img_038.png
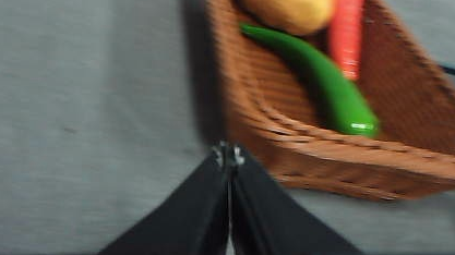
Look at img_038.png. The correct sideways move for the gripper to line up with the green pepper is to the right.
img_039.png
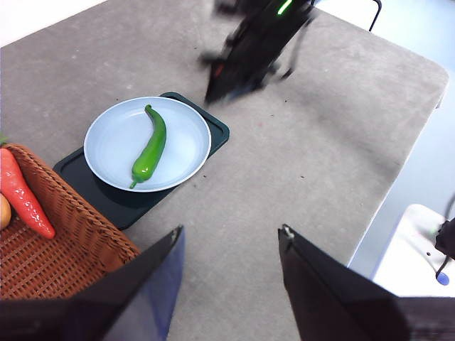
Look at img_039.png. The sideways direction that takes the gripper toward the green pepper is left.
